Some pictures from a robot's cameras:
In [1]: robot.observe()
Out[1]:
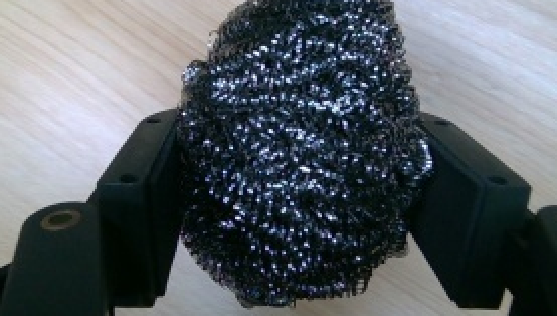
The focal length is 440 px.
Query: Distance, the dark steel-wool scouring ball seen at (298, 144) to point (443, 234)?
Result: about 3.4 cm
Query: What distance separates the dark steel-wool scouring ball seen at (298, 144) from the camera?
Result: about 6.9 cm
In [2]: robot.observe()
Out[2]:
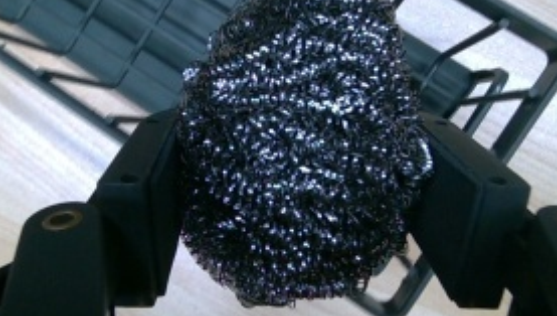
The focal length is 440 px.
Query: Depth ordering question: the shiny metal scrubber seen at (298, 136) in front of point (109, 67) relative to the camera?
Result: yes
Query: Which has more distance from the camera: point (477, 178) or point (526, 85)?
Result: point (526, 85)
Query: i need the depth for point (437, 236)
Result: about 8.5 cm
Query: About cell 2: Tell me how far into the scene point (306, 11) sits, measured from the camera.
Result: about 7.0 cm
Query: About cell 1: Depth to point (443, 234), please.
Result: about 8.3 cm
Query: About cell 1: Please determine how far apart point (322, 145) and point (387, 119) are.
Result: about 1.2 cm
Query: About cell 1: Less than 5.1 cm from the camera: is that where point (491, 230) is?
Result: no
